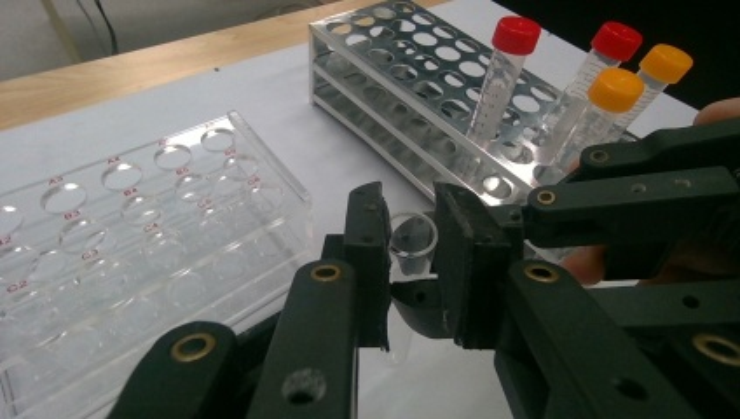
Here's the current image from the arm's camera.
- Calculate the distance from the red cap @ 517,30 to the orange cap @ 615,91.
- 2.1 inches.
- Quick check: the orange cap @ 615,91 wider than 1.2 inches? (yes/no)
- No.
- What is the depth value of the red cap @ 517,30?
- 7.0 inches.
